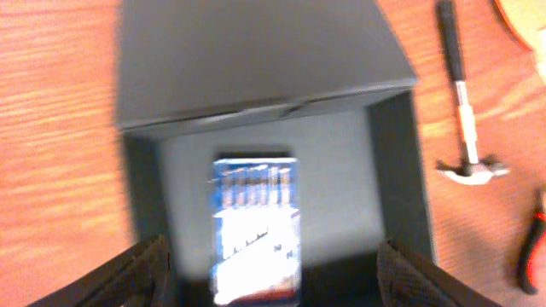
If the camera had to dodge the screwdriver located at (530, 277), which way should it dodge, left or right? left
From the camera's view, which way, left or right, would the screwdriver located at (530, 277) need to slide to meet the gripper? left
